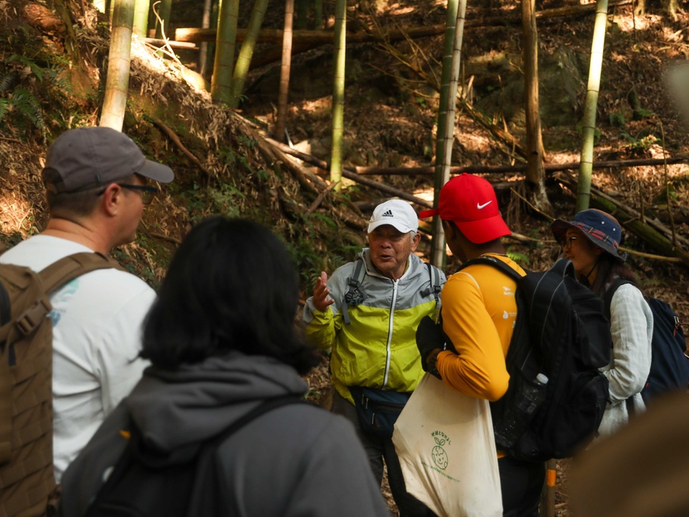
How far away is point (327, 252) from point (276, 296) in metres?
6.79

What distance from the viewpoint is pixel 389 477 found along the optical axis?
3.56 metres

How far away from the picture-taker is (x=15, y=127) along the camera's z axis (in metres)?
5.93

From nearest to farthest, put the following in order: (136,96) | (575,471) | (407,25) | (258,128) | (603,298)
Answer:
1. (575,471)
2. (603,298)
3. (136,96)
4. (258,128)
5. (407,25)

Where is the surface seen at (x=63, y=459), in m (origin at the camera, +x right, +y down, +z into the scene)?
(-0.81, 0.58, 1.89)

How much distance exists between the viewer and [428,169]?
1099cm

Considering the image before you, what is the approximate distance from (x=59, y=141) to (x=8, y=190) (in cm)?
366

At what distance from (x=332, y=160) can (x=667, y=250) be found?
5.07 metres

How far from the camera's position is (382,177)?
11.7 m

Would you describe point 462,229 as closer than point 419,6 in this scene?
Yes

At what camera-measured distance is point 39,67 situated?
6424 millimetres

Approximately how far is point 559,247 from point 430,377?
730 centimetres

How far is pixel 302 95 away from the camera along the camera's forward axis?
1410cm

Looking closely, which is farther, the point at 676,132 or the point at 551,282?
the point at 676,132

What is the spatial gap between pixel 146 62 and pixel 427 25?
8.56 meters

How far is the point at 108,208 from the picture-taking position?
213 cm

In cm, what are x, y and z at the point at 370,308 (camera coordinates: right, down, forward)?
(15, 29, 370)

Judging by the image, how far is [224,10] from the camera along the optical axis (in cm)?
850

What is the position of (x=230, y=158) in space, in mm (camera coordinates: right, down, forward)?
(-1398, -1228, 7971)

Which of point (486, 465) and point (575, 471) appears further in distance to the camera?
point (486, 465)

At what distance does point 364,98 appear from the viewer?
1385 cm

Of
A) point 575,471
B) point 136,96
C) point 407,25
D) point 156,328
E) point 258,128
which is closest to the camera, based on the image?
point 575,471

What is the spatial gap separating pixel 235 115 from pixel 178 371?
25.1 ft
